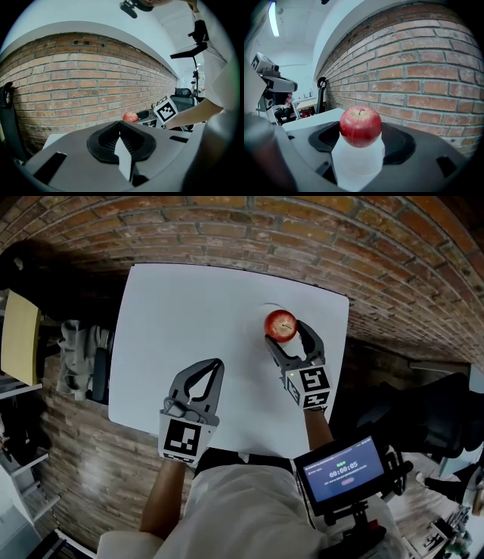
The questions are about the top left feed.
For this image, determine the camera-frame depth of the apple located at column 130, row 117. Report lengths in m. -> 0.240 meters.
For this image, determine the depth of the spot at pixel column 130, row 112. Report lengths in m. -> 0.267 meters.
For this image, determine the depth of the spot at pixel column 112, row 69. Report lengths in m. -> 0.393 meters.
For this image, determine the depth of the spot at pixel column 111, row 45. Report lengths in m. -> 0.352 meters.
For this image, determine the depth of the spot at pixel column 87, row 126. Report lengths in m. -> 0.348 meters.
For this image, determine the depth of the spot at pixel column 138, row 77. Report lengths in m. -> 0.536 meters.
